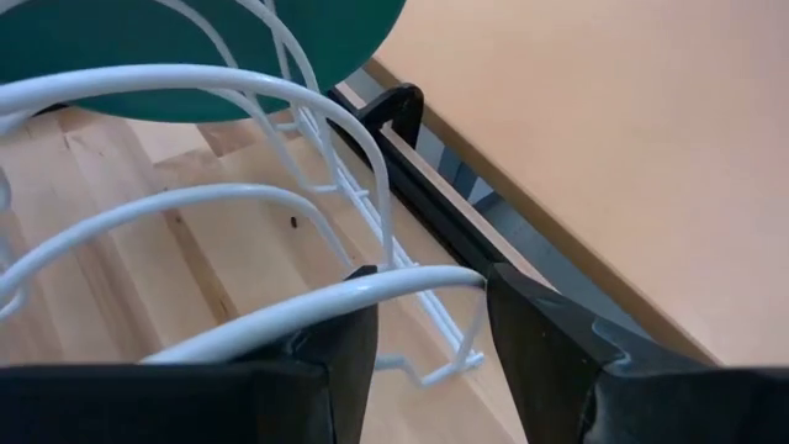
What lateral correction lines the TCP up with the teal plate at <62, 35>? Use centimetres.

16.2 centimetres left, roughly.

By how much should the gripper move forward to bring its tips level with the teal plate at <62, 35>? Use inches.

Around 4.1 inches forward.

